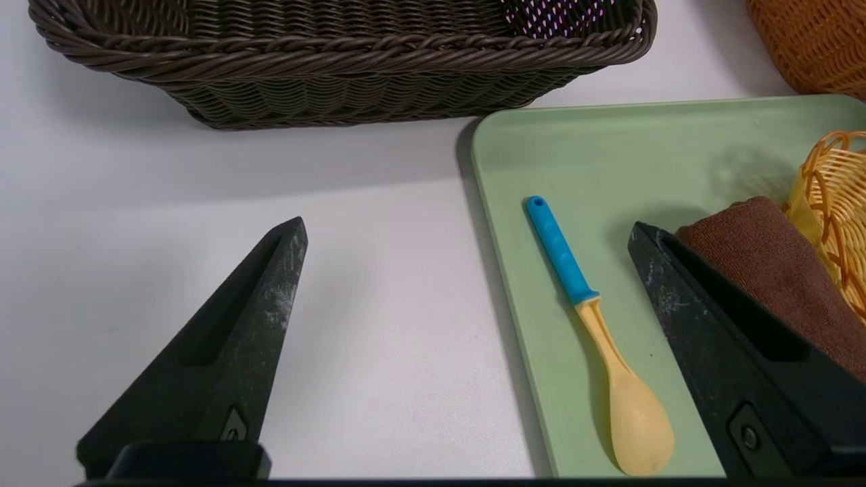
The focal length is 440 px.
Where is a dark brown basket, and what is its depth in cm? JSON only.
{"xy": [266, 63], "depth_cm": 18.3}
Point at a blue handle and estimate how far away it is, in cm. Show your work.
Pixel: (549, 230)
Edges: (528, 199), (585, 299)
Size in the image = √((585 − 528)² + (299 − 199)²) = 115 px
Real size ≈ 7.4 cm
Depth = focal length × real size ÷ size in the image = 440 × 7.4 ÷ 115 = 28.3 cm
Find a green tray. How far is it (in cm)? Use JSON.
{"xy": [653, 164], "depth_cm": 33.0}
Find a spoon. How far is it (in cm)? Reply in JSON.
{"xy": [641, 431], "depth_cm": 24.5}
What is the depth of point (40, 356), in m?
0.217
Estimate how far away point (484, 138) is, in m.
0.306
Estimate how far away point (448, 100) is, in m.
0.283
